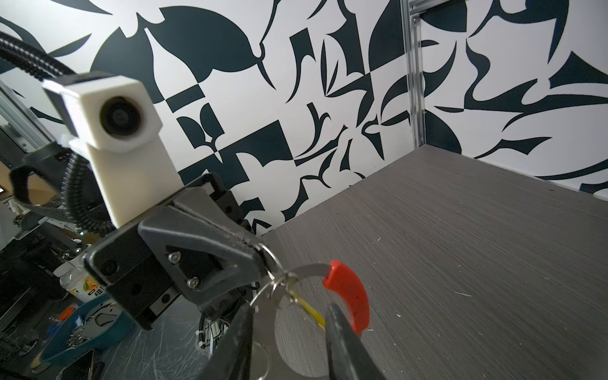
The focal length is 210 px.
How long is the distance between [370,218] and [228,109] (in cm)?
50.0

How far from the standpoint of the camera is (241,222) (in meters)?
0.194

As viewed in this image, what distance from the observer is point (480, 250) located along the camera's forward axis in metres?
0.421

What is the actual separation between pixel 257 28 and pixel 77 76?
0.558 metres

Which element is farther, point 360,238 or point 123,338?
point 123,338

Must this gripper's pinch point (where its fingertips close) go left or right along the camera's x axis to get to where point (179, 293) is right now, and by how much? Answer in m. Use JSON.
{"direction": "left", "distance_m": 0.082}

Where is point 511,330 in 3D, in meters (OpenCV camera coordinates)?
(0.333, 0.193, 0.319)

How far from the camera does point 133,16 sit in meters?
0.485

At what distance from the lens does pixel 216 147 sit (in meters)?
0.647

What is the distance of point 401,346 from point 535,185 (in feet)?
1.551

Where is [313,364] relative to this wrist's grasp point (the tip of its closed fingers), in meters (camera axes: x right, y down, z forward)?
(0.044, 0.239, 0.287)

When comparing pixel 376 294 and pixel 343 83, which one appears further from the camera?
pixel 343 83

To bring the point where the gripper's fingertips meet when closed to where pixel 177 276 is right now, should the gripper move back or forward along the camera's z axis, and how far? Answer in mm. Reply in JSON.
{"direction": "forward", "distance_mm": 44}

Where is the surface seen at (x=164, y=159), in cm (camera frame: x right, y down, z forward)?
(-9.0, -2.2, 15.2)

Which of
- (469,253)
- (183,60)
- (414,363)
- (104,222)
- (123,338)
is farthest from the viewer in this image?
(123,338)

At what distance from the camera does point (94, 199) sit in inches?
6.79

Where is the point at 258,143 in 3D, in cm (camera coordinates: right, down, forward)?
(-10.2, -14.6, 67.7)

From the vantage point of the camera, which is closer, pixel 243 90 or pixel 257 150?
pixel 243 90

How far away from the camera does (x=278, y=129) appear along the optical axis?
67.8cm

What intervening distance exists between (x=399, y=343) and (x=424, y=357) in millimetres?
37

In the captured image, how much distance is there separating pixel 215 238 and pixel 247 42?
1.967 ft

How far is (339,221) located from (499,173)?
427mm

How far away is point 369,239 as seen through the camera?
545mm

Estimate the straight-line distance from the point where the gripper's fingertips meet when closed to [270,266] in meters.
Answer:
0.023

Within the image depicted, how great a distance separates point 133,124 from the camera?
4.77 inches

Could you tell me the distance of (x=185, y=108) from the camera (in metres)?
0.583

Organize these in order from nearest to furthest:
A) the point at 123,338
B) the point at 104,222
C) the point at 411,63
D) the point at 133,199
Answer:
the point at 133,199 → the point at 104,222 → the point at 123,338 → the point at 411,63
